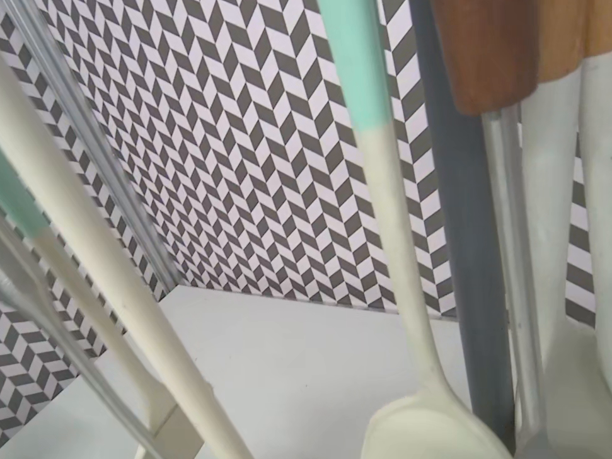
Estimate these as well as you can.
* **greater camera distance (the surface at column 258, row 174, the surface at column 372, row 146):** surface at column 258, row 174
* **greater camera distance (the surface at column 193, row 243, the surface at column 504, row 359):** surface at column 193, row 243
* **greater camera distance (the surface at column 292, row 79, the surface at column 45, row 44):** surface at column 45, row 44
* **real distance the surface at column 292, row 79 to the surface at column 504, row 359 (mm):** 328
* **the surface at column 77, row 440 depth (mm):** 481
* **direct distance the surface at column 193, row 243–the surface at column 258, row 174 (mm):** 223
